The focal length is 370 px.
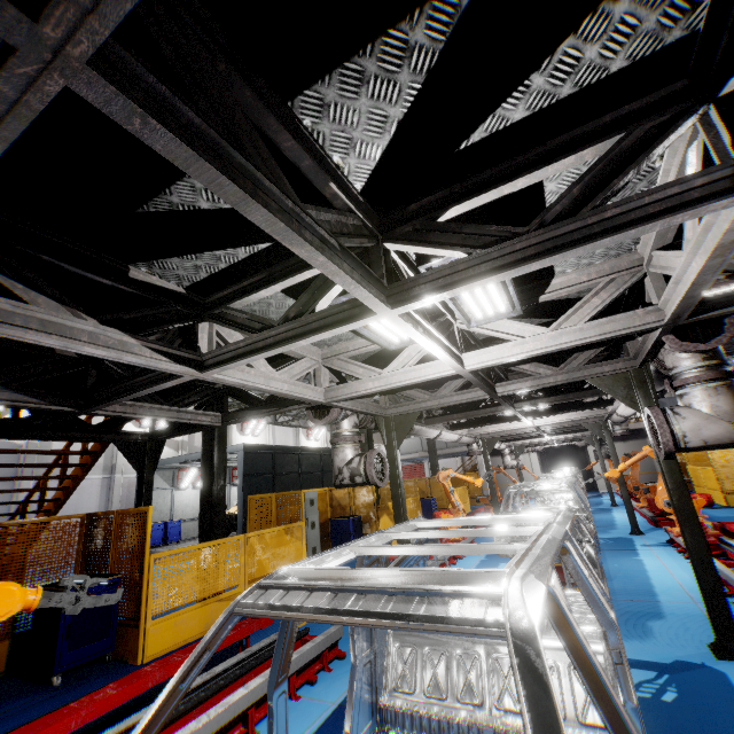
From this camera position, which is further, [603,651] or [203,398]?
[203,398]

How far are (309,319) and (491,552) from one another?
6.76 ft

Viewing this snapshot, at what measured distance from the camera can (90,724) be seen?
4.12m

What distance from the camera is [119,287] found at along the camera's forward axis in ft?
9.95

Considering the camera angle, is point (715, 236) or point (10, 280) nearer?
point (715, 236)

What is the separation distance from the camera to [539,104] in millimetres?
2092

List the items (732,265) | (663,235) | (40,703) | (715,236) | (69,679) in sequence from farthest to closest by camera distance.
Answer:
(69,679), (40,703), (732,265), (663,235), (715,236)

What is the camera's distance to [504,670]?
2668 mm

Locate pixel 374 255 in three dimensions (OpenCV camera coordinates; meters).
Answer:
(0.05, -0.82, 2.71)

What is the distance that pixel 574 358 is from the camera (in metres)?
5.56

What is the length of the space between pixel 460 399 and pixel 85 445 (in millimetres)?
7639

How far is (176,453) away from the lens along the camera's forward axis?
24.0 meters

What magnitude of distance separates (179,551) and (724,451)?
19354mm

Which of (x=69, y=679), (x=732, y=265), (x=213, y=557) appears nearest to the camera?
(x=732, y=265)

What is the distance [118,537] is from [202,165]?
7408 mm

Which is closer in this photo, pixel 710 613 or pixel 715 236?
pixel 715 236

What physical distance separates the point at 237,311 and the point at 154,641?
5.80 m

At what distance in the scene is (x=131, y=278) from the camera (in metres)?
3.12

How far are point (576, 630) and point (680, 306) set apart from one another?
2.85 metres

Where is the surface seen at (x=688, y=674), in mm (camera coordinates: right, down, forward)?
(3392, 3246, 3869)

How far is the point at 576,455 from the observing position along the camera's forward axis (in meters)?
34.1

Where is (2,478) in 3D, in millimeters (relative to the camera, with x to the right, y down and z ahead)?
(-6383, 1960, 6434)

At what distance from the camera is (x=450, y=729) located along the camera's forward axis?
258cm
